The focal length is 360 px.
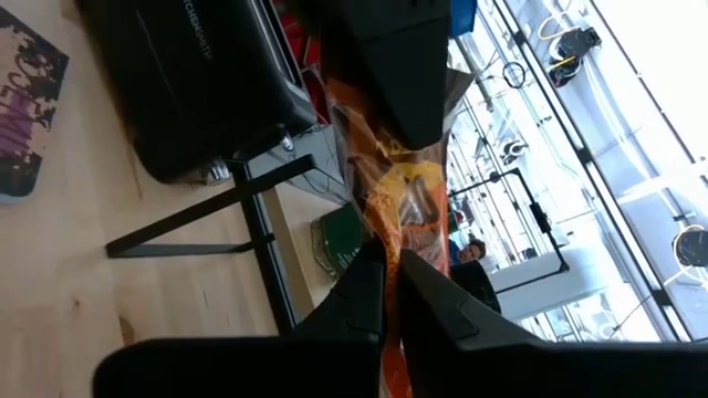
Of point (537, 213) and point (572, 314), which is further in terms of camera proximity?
point (572, 314)

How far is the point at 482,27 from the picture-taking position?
146.21 inches

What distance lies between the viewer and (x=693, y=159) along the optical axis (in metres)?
2.709

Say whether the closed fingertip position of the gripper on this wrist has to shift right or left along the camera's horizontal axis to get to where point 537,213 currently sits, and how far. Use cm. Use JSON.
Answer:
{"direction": "right", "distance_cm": 139.8}

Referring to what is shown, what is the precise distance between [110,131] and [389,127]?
324 millimetres

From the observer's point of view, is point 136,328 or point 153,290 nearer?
point 136,328

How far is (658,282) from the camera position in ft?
9.528

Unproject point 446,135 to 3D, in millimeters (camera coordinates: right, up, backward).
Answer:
(28, 21, -111)

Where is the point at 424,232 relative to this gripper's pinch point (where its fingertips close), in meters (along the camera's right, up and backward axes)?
(0.011, 0.009, -0.003)

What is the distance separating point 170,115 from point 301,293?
8.89 inches

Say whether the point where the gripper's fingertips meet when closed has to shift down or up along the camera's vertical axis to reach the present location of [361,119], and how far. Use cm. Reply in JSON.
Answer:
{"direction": "up", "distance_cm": 4.2}

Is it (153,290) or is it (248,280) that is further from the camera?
(248,280)

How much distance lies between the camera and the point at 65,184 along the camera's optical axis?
263 mm

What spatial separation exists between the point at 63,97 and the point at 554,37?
4110 millimetres

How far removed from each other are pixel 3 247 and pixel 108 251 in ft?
0.219

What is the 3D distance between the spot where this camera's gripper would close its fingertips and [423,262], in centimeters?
1.8

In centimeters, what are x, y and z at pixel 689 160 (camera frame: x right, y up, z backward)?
(256.1, 32.3, -272.4)

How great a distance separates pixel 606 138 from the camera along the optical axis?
129.96 inches

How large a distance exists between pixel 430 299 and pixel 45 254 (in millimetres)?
269

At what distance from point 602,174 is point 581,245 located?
72.3 centimetres

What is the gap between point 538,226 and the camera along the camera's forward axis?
2.785 metres

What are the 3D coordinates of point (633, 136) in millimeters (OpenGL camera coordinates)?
(2416, 578, -3090)

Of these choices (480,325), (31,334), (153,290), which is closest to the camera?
(480,325)

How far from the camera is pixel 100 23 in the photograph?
1.125 feet

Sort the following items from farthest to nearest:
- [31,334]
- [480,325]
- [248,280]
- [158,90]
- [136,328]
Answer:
1. [248,280]
2. [158,90]
3. [136,328]
4. [31,334]
5. [480,325]

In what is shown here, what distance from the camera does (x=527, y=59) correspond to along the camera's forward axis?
133.73 inches

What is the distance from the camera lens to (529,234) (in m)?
3.184
